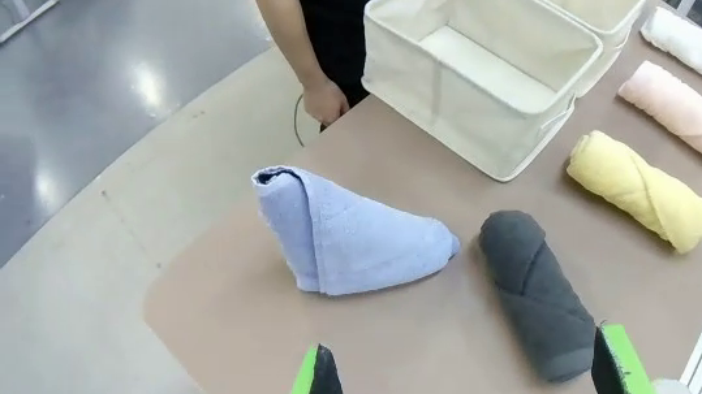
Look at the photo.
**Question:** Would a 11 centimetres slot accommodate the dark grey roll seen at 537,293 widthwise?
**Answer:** Yes.

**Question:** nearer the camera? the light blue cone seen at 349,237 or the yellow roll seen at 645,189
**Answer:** light blue cone

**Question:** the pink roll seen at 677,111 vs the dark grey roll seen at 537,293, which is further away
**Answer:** pink roll

